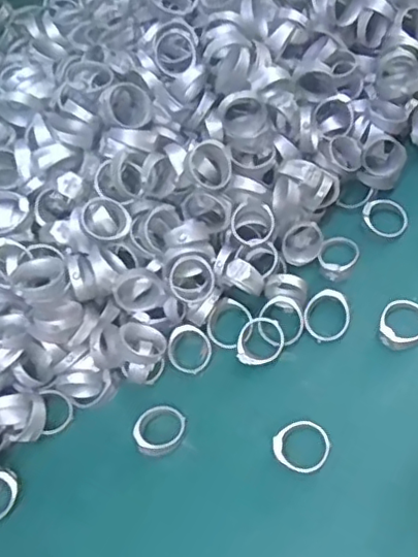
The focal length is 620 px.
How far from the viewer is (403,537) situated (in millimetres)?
274

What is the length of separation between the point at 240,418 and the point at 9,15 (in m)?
0.346

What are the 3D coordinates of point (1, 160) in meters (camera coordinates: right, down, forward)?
(-0.109, -0.064, 0.363)

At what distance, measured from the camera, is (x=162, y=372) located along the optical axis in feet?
1.115

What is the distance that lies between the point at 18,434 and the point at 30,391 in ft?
0.073

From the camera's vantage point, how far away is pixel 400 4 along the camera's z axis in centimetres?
35.3

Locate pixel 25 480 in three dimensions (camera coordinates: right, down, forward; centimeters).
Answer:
(-9.1, 10.4, 33.6)

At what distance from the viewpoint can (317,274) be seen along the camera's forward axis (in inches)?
13.39

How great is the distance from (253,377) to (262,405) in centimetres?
1.6

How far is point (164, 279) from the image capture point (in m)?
0.330

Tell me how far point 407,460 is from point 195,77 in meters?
0.225

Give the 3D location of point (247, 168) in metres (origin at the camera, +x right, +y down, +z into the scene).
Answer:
(0.023, -0.059, 0.334)

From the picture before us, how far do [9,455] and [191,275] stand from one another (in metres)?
0.132

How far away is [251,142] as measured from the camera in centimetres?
32.5

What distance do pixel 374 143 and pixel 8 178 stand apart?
203mm

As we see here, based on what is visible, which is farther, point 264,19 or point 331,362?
point 264,19

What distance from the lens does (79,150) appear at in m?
0.344

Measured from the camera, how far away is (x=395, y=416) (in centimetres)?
29.9

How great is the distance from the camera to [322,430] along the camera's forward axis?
302 millimetres
